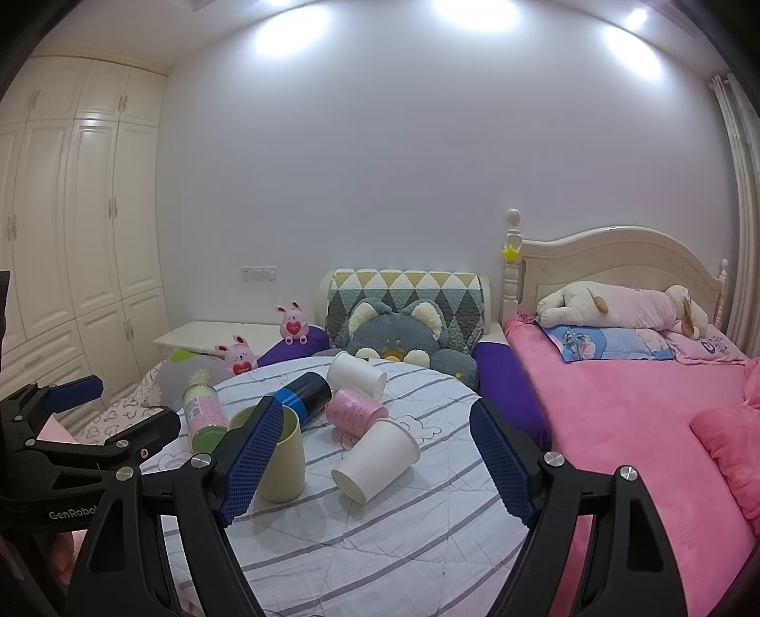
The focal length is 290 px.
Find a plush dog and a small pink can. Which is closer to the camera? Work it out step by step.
Plush dog: at (584, 303), depth ≈ 95.6 cm
Small pink can: at (352, 410), depth ≈ 38.4 cm
Comparison: 38.4 < 95.6
Closer: small pink can
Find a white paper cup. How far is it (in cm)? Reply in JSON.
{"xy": [389, 448], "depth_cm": 29.8}
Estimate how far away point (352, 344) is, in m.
1.116
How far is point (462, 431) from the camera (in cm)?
39.5
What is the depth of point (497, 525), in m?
0.235
